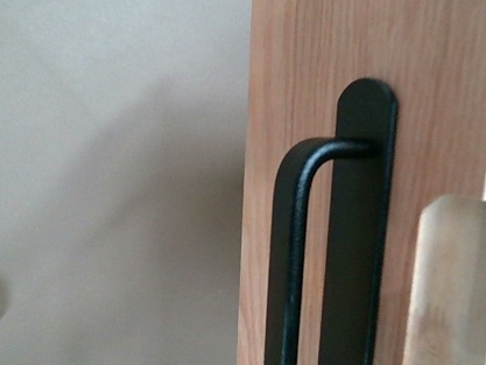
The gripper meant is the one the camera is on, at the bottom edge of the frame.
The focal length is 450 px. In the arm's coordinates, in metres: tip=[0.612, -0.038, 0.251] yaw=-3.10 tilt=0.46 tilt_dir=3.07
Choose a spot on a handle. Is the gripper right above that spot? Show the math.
Handle: pixel (290, 315)
Going straight down, the gripper lands at: (99, 222)
Error right in the picture ≈ 0.026 m
Error up in the picture ≈ 0.018 m (measured parallel to the ground, though from here the point appears below the landing spot)
Picture right, in the arm's axes = (cos(yaw), sin(yaw)) = (cos(-3.10), sin(-3.10)) = (-0.999, -0.042)
Picture up, in the arm's axes = (-sin(yaw), cos(yaw)) = (0.042, -0.999)
Move = error right × picture right + error up × picture up = 0.026 × (-0.999, -0.042) + 0.018 × (0.042, -0.999) = (-0.025, -0.019) m
New position = tip + move = (0.612, -0.038) + (-0.025, -0.019) = (0.587, -0.057) m
Distance to move = √((-0.025)² + (-0.019)²) = 0.031 m
Lined up (within 0.02 m)? 0.031 ≥ 0.02, so no
